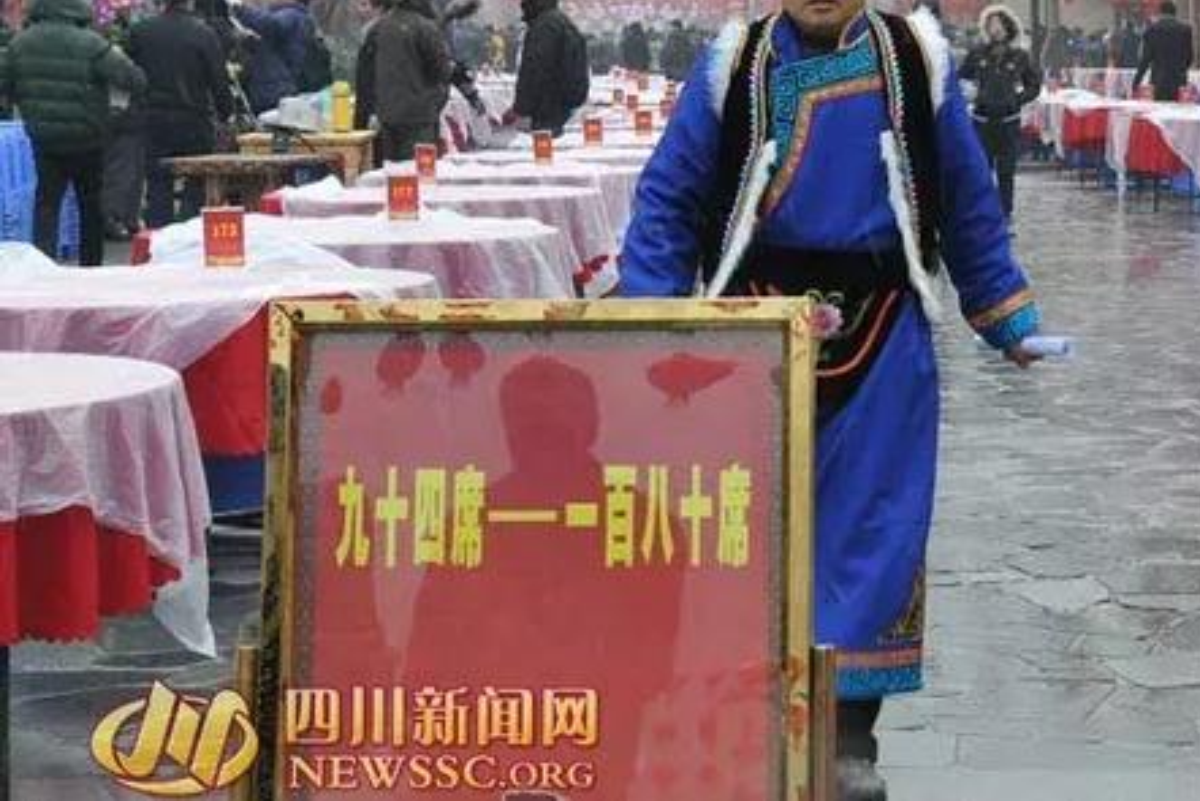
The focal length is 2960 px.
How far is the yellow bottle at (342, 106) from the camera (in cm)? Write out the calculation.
Edges: (343, 81), (342, 132)
Actual size ~ 32.9 cm
Size in pixels = sqrt((343 - 342)**2 + (132 - 81)**2) = 51 px
Depth = focal length * actual size / size in pixels = 2960 * 32.9 / 51 = 1909.5 cm
